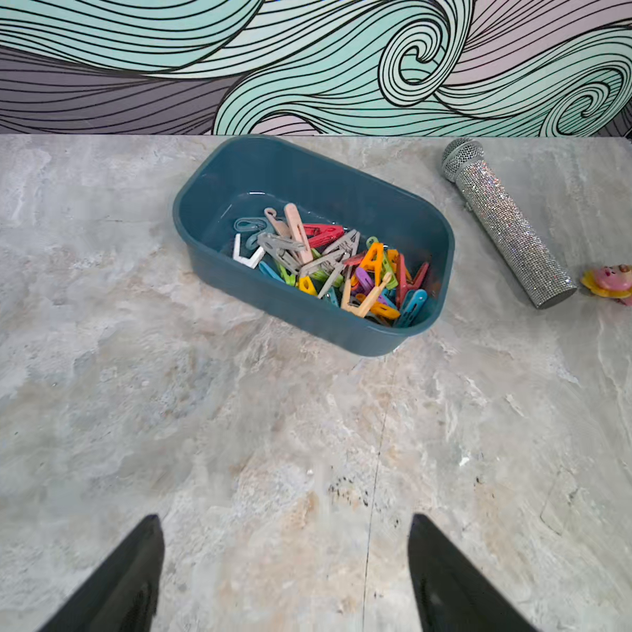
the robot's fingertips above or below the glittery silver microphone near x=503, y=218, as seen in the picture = below
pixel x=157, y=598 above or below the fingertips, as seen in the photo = below
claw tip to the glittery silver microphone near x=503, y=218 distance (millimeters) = 435
